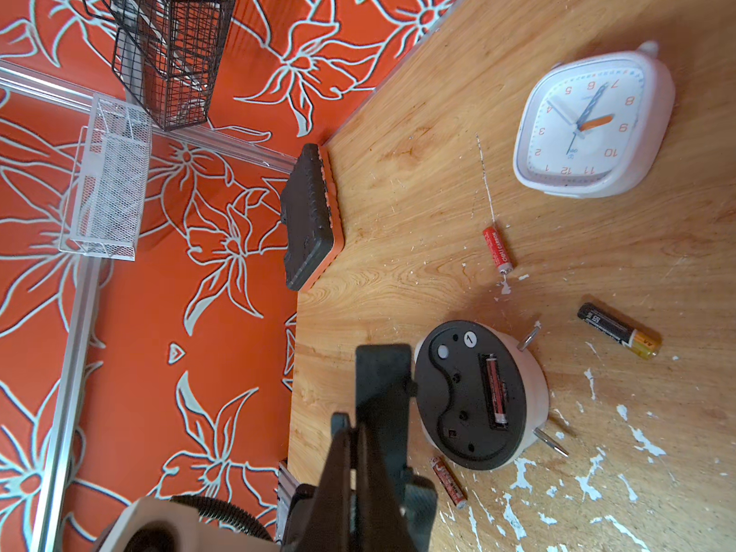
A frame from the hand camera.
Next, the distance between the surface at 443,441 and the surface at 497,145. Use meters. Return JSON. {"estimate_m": 0.293}
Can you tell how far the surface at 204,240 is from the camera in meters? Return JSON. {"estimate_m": 0.728}
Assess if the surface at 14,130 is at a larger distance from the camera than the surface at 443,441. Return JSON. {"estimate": true}
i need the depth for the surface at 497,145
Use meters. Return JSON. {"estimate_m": 0.345}
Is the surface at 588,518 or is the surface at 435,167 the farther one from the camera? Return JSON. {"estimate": "surface at 435,167"}
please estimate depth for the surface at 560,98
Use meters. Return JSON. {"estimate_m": 0.259}
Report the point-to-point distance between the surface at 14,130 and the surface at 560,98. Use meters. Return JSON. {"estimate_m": 0.895}
